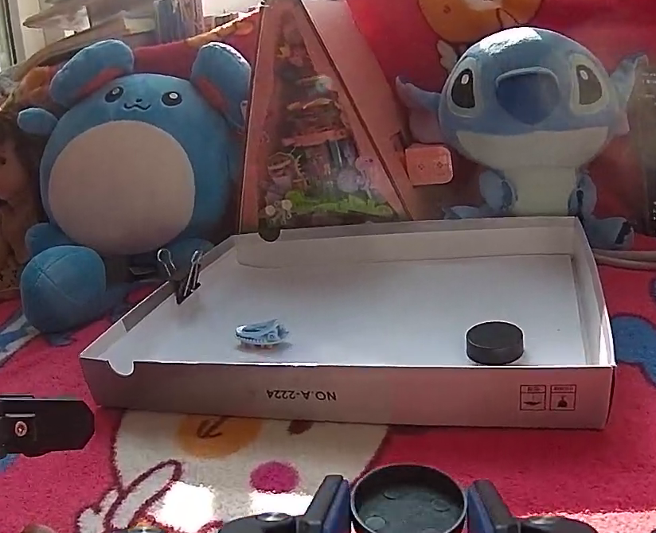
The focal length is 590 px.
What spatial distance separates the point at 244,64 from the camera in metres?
0.532

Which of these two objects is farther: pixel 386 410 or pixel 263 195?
pixel 263 195

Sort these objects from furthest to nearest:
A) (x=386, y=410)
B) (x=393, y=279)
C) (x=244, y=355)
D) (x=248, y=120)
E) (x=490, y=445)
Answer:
(x=248, y=120) > (x=393, y=279) > (x=244, y=355) > (x=386, y=410) > (x=490, y=445)

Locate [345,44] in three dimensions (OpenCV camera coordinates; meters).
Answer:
(0.010, -0.196, 0.497)

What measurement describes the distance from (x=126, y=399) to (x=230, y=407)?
7.3cm

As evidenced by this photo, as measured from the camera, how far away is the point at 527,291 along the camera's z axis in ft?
1.310

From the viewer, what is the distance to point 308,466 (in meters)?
0.268

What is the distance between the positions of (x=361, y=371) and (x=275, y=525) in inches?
7.34

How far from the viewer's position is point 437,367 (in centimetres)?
26.6

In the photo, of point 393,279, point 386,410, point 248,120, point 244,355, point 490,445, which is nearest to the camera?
point 490,445

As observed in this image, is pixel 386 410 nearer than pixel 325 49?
Yes

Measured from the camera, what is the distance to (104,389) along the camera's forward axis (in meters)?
0.341

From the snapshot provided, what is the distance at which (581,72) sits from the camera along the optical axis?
1.373 ft

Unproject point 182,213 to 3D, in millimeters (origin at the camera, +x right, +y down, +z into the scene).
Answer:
(-134, -51, 538)

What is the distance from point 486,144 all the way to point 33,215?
473 mm

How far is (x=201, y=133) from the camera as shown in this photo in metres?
0.535

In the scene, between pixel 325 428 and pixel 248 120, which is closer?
pixel 325 428

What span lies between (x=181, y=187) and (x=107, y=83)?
14.5 cm

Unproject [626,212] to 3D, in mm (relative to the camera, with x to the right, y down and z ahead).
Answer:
(266, -55, 487)

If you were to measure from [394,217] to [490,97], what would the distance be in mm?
133

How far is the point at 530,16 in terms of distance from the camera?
20.38 inches

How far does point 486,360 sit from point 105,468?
22.0cm

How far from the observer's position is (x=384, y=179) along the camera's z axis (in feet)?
1.611
